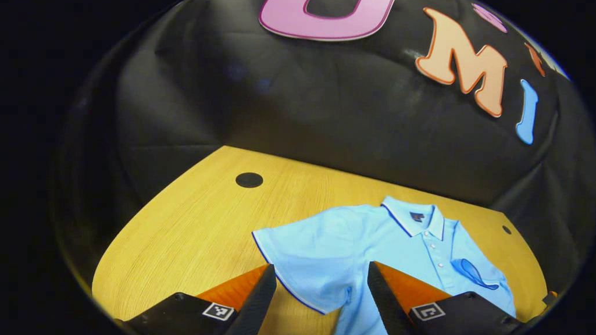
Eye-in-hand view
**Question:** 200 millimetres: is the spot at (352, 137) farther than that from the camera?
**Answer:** yes

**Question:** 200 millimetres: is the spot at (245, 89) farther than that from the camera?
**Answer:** yes

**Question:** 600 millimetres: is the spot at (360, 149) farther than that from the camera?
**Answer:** no

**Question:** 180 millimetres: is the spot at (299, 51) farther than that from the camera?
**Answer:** yes

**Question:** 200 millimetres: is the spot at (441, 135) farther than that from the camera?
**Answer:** yes

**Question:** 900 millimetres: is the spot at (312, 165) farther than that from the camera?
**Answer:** no

